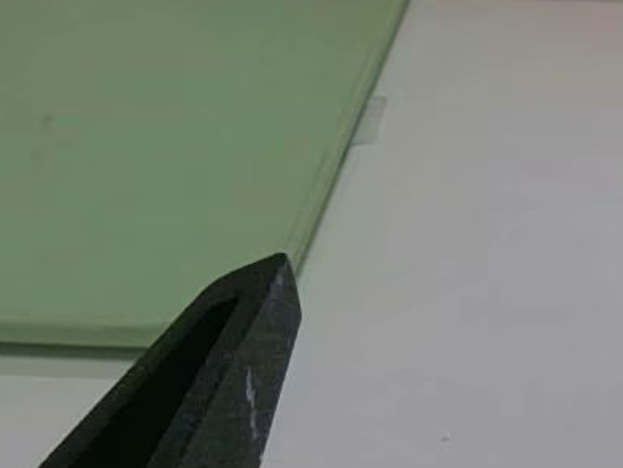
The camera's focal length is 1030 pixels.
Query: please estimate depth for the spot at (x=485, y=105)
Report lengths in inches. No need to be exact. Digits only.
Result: 14
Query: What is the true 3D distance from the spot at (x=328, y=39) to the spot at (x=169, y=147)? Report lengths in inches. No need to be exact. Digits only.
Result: 3
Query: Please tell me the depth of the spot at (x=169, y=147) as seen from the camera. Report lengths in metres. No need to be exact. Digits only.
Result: 0.35
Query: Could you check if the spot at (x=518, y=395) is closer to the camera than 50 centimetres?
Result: yes
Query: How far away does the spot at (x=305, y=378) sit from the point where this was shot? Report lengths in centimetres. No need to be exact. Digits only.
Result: 26
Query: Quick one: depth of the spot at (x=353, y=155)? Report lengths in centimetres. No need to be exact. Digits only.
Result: 34
